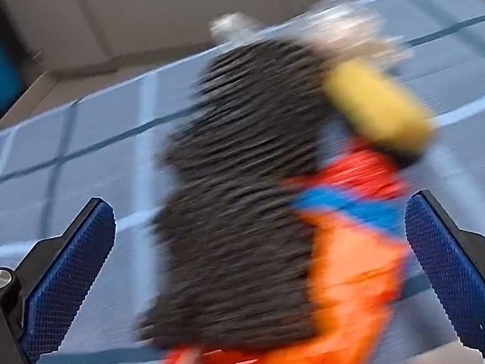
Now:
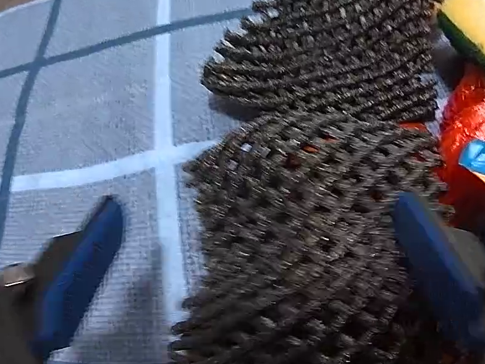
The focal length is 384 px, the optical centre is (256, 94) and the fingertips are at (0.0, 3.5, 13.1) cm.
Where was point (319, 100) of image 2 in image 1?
[238, 168]
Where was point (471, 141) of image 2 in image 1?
[317, 186]
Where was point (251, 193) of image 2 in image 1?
[184, 235]
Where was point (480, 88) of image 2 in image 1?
[362, 141]
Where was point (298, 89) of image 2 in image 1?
[225, 162]
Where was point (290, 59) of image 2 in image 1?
[219, 142]
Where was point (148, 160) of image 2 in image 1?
[132, 220]
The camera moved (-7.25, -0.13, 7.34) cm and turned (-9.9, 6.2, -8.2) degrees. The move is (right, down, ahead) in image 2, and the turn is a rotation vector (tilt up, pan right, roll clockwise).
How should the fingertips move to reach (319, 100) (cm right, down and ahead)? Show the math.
In image 1: (238, 168)
Lens distortion: small
Corrected for the turn = (238, 168) rotated by (9.9, -6.2, 8.2) degrees = (191, 95)
Parallax in x = 191 - 319 = -128 px
Pixels from centre = 191 - 256 = -65 px
Depth = (focal length * move right - pixels from centre * move ahead) / parallax = (384 * (-7.25) - (-65) * 7.34) / (-128) = (-2784 - (-477.1)) / (-128) = -2306.9 / (-128) = 18.0 cm
Right of the camera = (x - centre x) * depth / focal length = (319 - 256) * 18.0 / 384 = 3.0 cm
Down from the camera = (y - centre y) * depth / focal length = (100 - 94) * 18.0 / 384 = 0.3 cm
Offset = (right, down, depth) - fingertips = (3.0, 0.3, 18.0) - (0.0, 3.5, 13.1) = (3.0, -3.2, 4.9) cm
Between the fingers? no
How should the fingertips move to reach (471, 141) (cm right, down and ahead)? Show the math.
In image 1: (317, 186)
Lens distortion: too large to triangulate
Depth ≈ 12.3 cm
Right of the camera ≈ 7.8 cm
Down from the camera ≈ 1.7 cm
Offset = (right, down, depth) - fingertips = (7.8, 1.7, 12.3) - (0.0, 3.5, 13.1) = (7.8, -1.8, -0.8) cm
Between the fingers? no
